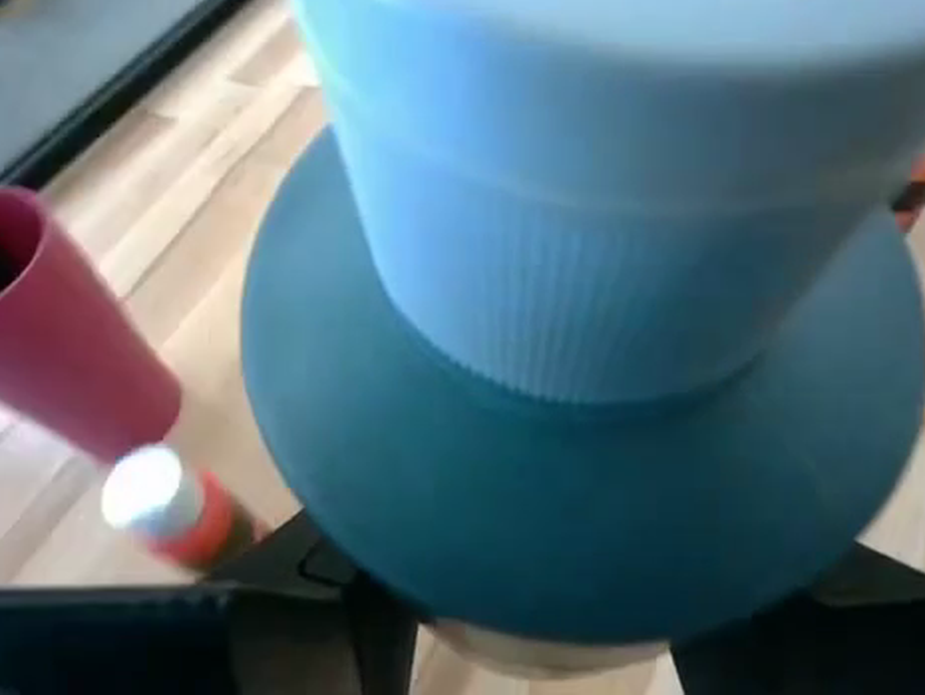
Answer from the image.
[request] Ignore everything else; how wide is the white cap at pixel column 154, row 492 (meters)? Return JSON.
[reply] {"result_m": 0.033}
[request] How far does the camera sit from the white cap at pixel column 154, row 492 (meters)? Return JSON.
[reply] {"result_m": 0.220}
